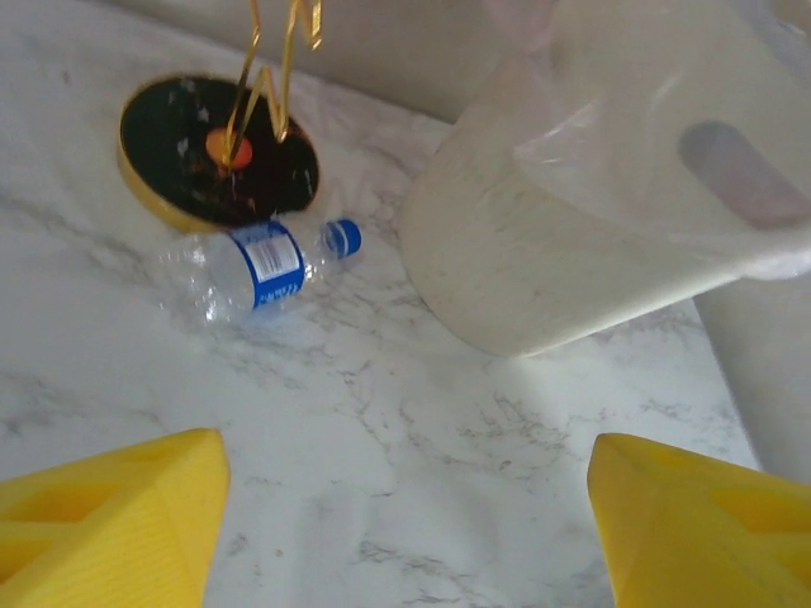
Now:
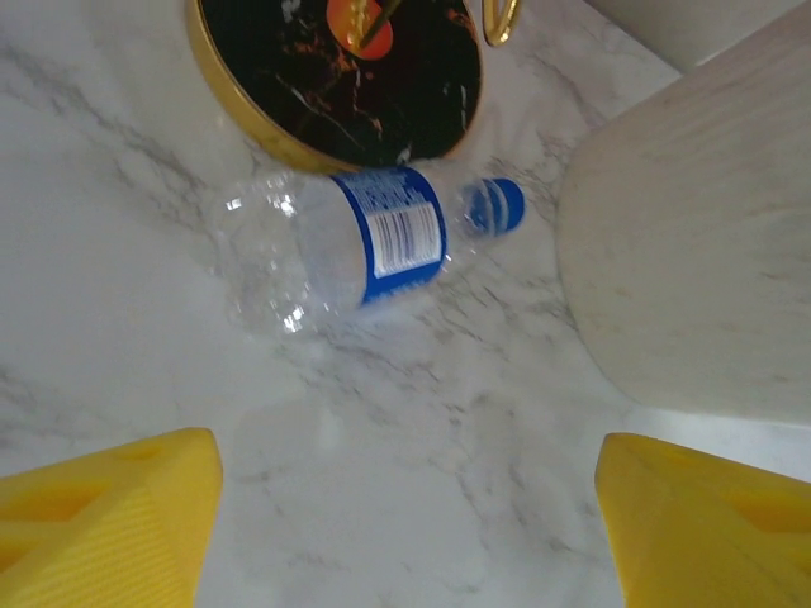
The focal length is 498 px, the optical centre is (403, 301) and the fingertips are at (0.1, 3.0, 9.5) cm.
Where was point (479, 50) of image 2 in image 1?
[313, 148]
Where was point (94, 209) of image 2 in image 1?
[79, 282]
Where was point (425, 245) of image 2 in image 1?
[288, 263]
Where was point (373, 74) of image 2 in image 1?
[242, 175]
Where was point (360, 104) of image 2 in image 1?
[238, 193]
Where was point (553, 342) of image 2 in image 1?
[415, 323]
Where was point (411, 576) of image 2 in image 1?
[337, 488]
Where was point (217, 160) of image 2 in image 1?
[152, 242]
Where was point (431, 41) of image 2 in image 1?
[278, 149]
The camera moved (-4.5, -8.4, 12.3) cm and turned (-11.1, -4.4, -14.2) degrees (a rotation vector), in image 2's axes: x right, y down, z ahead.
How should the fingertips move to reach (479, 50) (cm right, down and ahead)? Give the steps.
Match in image 1: (313, 148)
Lens distortion: small
Without the rotation = (313, 148) rotated by (11.1, 4.4, 14.2) degrees = (401, 22)
Disparity in x = 401 - 479 = -78 px
Pixels from centre = 401 - 403 = -2 px
Depth = (focal length * move right - pixels from centre * move ahead) / disparity = (498 * (-4.5) - (-2) * 12.3) / (-78) = (-2241 - (-24.6)) / (-78) = -2216.4 / (-78) = 28.4 cm
Right of the camera: about 4.4 cm
Down from the camera: about -14.5 cm
From the fingertips = (right, down, depth) - fingertips = (4.4, -14.5, 28.4) - (0.1, 3.0, 9.5) = (4.3, -17.5, 18.9) cm
Would closing now pinch that exact spot? no
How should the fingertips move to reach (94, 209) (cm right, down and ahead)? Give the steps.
Match in image 1: (79, 282)
Lens distortion: small
Without the rotation = (79, 282) rotated by (11.1, 4.4, 14.2) degrees = (145, 112)
Disparity in y = 112 - 209 = -97 px
Pixels from centre = 112 - 301 = -189 px
Depth = (focal length * move down - pixels from centre * move ahead) / disparity = (498 * (-8.4) - (-189) * 12.3) / (-97) = (-4183.2 - (-2324.7)) / (-97) = -1858.5 / (-97) = 19.2 cm
Right of the camera: about -12.1 cm
Down from the camera: about -3.6 cm
From the fingertips = (right, down, depth) - fingertips = (-12.1, -3.6, 19.2) - (0.1, 3.0, 9.5) = (-12.2, -6.6, 9.7) cm
Would closing now pinch that exact spot? no
